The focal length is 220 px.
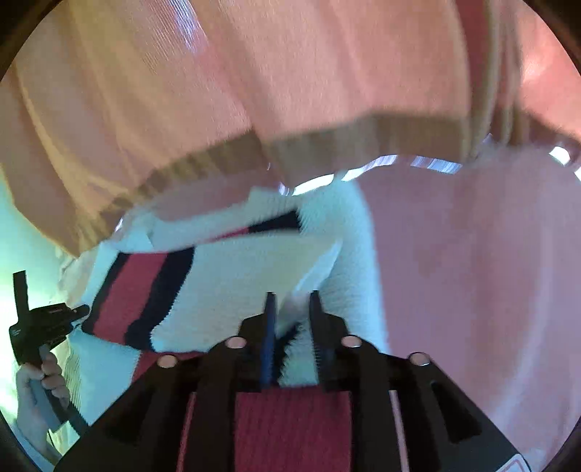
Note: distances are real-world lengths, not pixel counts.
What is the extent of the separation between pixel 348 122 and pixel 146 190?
0.400m

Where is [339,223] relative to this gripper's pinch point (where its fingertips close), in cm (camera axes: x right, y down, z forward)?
(3.9, -5.4, 6.1)

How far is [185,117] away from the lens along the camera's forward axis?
0.277 meters

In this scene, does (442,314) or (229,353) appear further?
(442,314)

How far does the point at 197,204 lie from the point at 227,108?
162 mm

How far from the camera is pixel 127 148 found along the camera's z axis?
298mm

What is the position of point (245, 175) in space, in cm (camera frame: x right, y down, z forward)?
(-7.7, -11.1, 34.8)

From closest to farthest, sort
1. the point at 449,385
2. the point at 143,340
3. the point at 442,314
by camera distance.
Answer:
the point at 449,385 → the point at 442,314 → the point at 143,340

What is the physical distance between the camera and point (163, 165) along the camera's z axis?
1.141 feet

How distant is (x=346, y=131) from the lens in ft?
0.779

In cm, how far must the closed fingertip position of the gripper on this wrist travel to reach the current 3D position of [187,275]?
15.0

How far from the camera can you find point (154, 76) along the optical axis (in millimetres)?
209

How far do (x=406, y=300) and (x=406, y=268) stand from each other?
30 millimetres

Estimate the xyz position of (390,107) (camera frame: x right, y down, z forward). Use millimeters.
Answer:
(117, -162, 213)

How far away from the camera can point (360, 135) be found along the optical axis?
242 millimetres

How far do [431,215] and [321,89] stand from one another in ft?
0.585

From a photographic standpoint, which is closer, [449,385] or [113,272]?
[449,385]

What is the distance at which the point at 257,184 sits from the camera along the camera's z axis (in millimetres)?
323

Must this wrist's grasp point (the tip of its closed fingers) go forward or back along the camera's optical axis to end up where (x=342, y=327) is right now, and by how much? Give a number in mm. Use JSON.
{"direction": "back", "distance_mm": 37}

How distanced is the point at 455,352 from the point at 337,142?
0.816 ft

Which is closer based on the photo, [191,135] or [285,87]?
[285,87]

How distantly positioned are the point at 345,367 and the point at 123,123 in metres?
0.443

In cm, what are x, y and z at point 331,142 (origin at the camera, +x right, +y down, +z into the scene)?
(4.7, -12.2, 24.7)

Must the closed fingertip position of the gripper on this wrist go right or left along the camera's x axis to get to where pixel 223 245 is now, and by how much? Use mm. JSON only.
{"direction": "left", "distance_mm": 73}

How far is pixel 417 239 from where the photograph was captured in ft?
0.618

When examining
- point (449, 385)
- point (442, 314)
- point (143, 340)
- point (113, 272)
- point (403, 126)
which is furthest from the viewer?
point (113, 272)

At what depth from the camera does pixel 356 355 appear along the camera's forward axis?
0.233 feet
